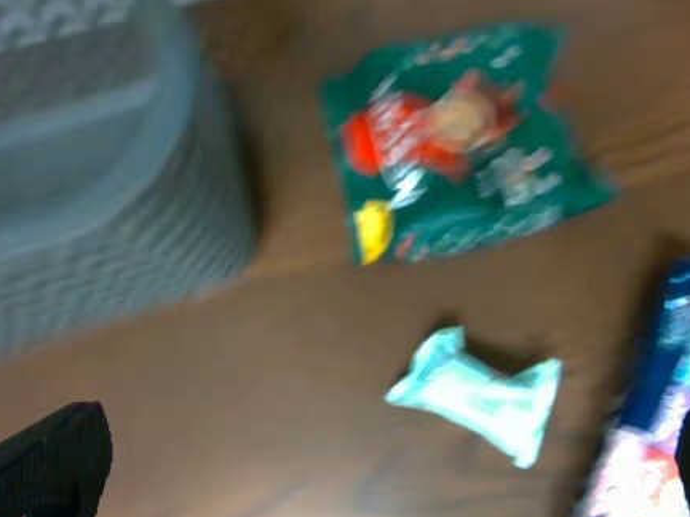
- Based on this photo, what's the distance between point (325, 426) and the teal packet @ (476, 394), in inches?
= 6
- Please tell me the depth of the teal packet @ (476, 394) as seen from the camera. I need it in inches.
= 16
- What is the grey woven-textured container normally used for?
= It is normally used for holding and storing small items.
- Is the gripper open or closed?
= The gripper is open, with its black fingers at opposite sides of the view.
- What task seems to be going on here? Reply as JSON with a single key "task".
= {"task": "picking up small wrapped items from a wooden surface, perhaps to put them in the basket"}
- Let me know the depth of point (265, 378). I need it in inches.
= 19
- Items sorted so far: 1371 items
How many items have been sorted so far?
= So far, 1371 items have been sorted.
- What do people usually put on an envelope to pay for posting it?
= A postage stamp
